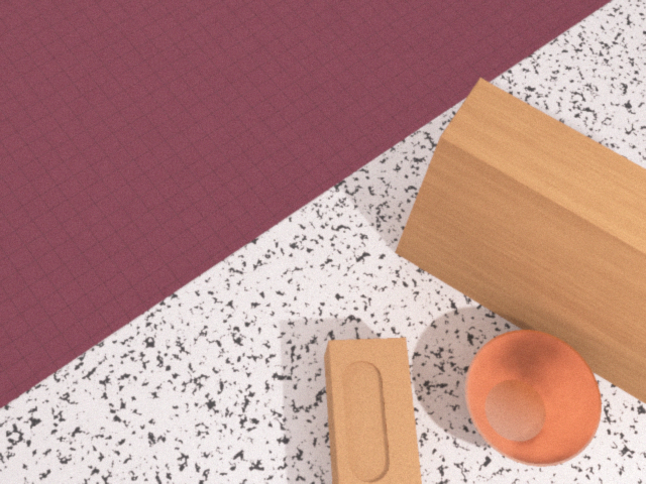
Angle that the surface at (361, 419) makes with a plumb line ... 90°
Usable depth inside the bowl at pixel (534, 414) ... 47 millimeters
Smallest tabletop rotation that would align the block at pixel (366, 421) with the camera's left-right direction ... 86°
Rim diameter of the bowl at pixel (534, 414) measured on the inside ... 100 millimeters
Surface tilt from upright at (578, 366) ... 20°
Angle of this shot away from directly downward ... 25°
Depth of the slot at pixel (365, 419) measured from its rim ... 3 millimeters
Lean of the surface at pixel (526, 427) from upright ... 90°
